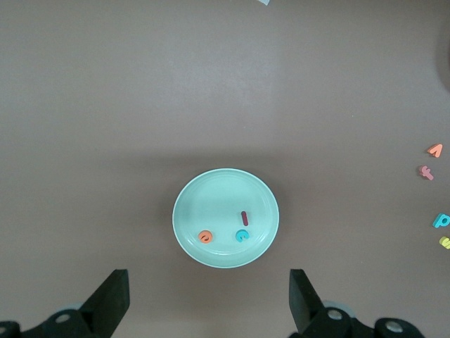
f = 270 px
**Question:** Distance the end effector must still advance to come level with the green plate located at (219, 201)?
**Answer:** 35.4 cm.

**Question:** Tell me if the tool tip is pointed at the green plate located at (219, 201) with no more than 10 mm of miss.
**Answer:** No.

